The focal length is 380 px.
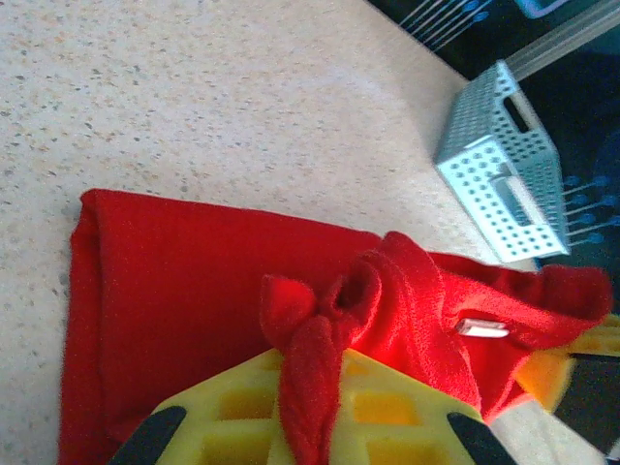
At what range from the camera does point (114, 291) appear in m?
0.176

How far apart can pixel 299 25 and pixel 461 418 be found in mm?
411

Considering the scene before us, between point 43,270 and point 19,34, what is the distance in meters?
0.128

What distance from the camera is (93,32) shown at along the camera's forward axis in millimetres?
225

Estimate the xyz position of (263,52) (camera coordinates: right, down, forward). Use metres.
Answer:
(-0.042, -0.159, 0.332)

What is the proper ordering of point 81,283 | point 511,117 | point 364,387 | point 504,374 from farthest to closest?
point 511,117
point 504,374
point 81,283
point 364,387

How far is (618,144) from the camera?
0.633 metres

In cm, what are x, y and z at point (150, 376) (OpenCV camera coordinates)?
(-7.4, 6.7, 17.3)

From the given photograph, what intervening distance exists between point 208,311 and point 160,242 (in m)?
0.044

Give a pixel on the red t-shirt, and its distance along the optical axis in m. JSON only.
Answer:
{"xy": [194, 290], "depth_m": 0.200}

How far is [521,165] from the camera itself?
71.2 cm

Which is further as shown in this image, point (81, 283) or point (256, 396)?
point (81, 283)

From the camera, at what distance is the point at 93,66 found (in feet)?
0.716

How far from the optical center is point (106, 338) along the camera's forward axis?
0.168 m

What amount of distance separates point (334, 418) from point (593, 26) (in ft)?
2.822

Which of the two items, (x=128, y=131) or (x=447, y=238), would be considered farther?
(x=447, y=238)

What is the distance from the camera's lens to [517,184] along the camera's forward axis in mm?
453

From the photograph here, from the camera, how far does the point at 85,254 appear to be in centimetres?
17.9

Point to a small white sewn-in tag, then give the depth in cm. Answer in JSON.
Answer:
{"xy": [482, 326], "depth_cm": 18.0}
